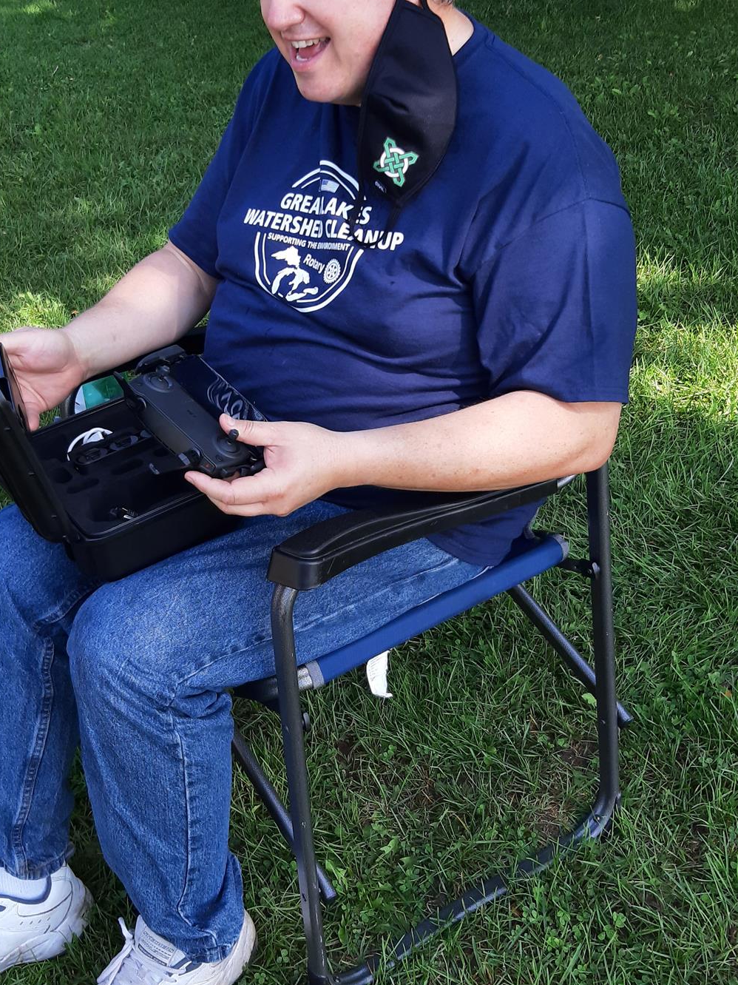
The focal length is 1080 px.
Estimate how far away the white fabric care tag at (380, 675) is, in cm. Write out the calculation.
Edge pixels: (381, 652), (384, 699)
True span ≈ 8.5 cm
Apparent span = sqrt((384 - 381)^2 + (699 - 652)^2) = 47 px
Depth = focal length * true span / apparent span = 1080 * 8.5 / 47 = 195.3 cm
